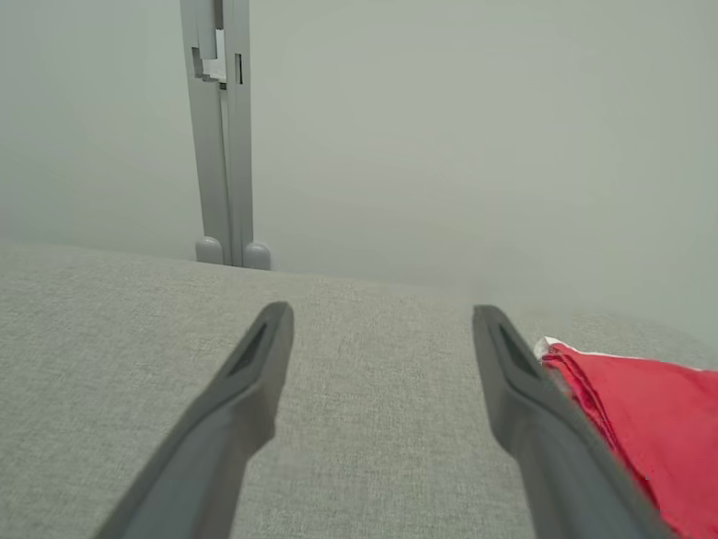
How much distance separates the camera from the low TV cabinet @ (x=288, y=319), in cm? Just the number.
not in this picture
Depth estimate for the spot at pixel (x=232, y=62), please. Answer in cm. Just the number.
57.4
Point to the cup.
no cup in this image
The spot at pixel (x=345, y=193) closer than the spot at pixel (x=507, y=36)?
no
